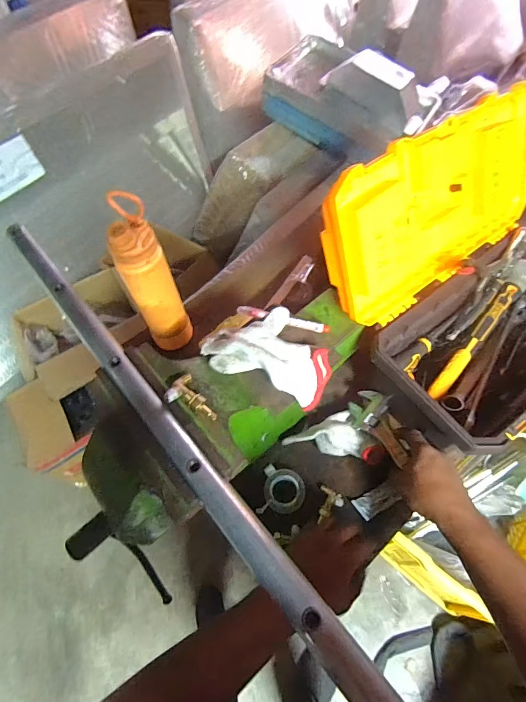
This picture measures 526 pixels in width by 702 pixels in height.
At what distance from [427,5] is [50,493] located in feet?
8.34

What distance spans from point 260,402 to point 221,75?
73.20 inches

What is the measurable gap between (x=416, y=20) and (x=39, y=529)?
261.4 cm

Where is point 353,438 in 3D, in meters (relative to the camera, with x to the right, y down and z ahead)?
(0.141, 0.136, 0.567)

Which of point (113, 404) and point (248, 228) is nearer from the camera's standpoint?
point (113, 404)

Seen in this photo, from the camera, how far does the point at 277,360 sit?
17.63 inches

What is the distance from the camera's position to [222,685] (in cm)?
39.3

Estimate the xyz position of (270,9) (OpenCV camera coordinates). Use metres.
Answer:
(0.038, -1.664, 1.775)

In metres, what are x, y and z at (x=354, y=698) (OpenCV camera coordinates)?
(0.066, 0.252, 0.264)

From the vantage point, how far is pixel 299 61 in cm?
135.8

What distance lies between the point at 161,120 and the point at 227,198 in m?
0.63

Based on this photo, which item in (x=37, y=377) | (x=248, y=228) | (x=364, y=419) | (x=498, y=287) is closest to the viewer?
(x=364, y=419)

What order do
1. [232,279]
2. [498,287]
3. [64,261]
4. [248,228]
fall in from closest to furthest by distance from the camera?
[498,287]
[232,279]
[248,228]
[64,261]

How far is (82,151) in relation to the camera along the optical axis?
1437 mm

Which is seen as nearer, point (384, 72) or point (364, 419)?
point (364, 419)

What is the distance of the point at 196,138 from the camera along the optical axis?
66.83 inches

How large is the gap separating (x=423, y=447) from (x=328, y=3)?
102.18 inches

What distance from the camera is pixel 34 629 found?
3.381 ft

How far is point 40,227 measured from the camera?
4.495 ft

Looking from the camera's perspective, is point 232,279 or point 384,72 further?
point 384,72

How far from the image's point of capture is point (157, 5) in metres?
1.92

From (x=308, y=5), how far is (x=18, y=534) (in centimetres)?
281.6

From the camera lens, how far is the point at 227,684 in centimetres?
39.7
